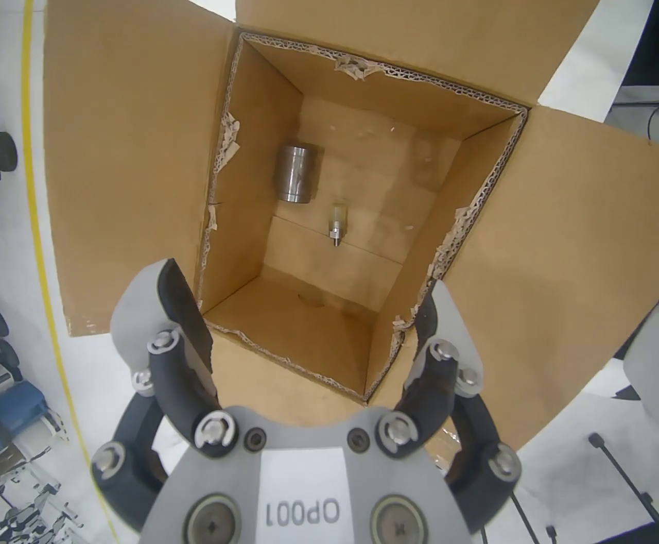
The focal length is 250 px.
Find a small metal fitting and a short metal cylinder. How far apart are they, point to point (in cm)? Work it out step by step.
Small metal fitting: pixel (336, 224), depth ≈ 35.5 cm
Short metal cylinder: pixel (295, 172), depth ≈ 31.9 cm
Gap across the image ≈ 8.3 cm
Depth gap = 35.5 - 31.9 = 3.6 cm
Straight-line distance = √(gap across the image² + depth gap²) = √(8.3² + 3.6²) = 9.0 cm
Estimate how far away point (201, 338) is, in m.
0.101
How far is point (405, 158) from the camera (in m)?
0.320
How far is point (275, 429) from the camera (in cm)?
6.0
